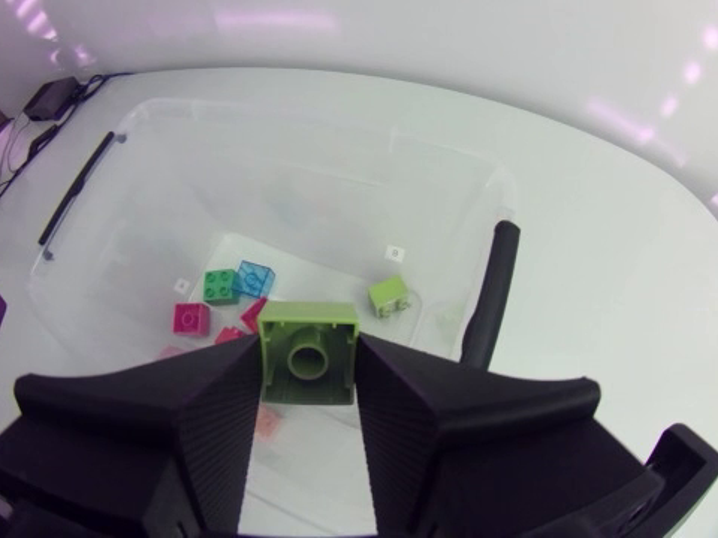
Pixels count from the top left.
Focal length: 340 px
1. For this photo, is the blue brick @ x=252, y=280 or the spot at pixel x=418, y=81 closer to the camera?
the blue brick @ x=252, y=280
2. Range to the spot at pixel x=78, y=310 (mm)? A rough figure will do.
approx. 201 mm
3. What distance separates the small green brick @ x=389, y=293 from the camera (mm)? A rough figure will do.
approx. 285 mm
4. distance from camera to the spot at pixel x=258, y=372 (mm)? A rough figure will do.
approx. 92 mm
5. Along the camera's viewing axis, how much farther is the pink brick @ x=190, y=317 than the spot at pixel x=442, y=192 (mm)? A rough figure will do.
approx. 111 mm
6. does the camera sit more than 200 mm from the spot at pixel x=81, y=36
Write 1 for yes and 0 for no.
1
